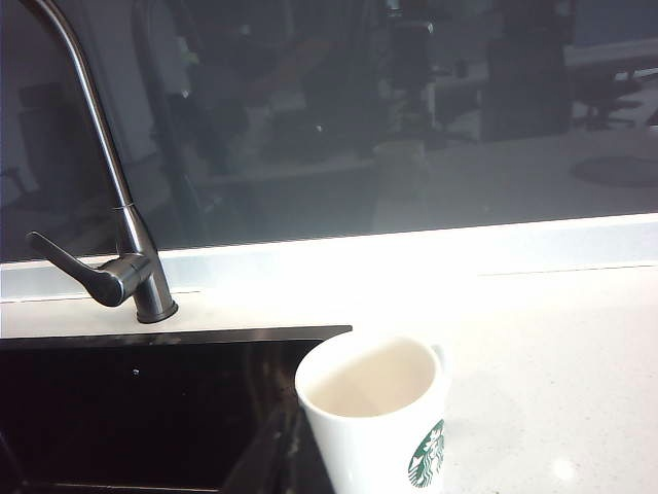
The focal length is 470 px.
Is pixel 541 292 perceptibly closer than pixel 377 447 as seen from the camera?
No

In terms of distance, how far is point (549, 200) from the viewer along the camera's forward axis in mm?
516

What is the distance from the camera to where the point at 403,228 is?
21.99 inches

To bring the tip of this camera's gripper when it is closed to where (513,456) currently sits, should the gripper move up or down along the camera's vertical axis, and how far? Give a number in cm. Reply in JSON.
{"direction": "down", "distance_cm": 10.3}

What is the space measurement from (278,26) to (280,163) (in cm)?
14.5

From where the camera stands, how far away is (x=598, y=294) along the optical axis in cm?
47.5

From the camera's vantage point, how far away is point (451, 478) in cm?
30.5

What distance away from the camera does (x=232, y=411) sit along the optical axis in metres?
0.434

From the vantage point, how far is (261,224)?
0.588 meters

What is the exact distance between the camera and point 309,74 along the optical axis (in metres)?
0.506

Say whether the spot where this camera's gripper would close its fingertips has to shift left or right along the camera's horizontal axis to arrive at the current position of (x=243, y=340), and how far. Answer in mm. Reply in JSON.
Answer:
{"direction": "left", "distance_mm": 87}

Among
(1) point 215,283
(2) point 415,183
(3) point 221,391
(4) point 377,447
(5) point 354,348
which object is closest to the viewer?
(4) point 377,447

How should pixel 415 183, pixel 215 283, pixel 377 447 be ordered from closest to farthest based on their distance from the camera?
pixel 377 447, pixel 415 183, pixel 215 283

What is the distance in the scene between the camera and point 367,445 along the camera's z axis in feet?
0.793

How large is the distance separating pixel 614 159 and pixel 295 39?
0.355 meters

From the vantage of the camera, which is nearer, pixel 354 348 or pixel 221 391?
pixel 354 348

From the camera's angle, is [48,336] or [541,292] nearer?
[541,292]

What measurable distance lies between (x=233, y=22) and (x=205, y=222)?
0.784ft

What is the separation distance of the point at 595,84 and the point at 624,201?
0.129m

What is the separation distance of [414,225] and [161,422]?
342 millimetres

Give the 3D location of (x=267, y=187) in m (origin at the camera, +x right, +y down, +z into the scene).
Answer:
(-0.081, -0.070, 0.567)

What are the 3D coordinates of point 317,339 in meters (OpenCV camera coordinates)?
(-0.018, 0.094, 0.471)

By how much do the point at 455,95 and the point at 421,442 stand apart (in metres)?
0.363

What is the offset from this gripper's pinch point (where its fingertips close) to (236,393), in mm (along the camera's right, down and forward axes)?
(-85, 105, 355)

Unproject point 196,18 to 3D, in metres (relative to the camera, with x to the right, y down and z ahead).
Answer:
(-0.147, -0.243, 0.502)

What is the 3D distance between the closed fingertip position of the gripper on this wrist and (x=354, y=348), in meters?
0.215

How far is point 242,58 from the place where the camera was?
51.1 cm
